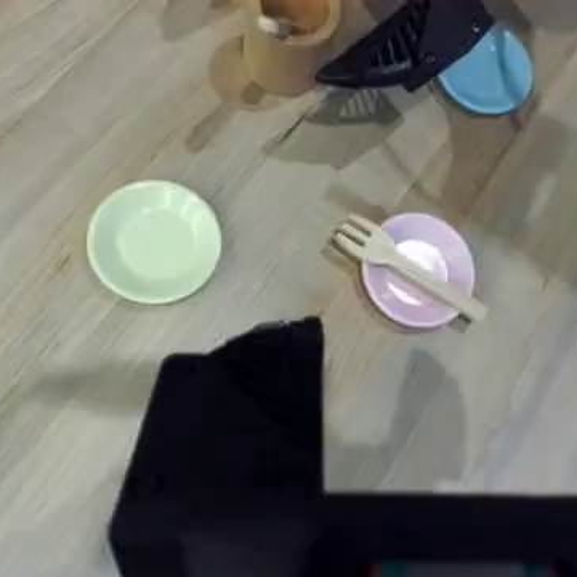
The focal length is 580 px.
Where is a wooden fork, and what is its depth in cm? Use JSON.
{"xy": [364, 241], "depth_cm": 38.0}
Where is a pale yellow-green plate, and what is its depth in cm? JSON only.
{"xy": [154, 229], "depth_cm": 36.6}
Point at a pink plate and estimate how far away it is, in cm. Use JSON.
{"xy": [428, 241], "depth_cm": 40.1}
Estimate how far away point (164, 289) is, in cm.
35.6
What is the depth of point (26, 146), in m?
0.366
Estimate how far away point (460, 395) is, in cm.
38.9
